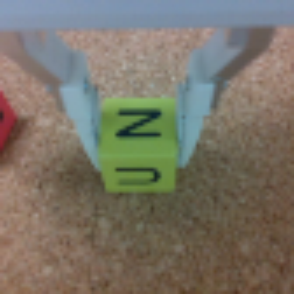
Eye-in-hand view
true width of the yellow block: 0.04 metres.
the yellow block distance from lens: 0.17 metres.
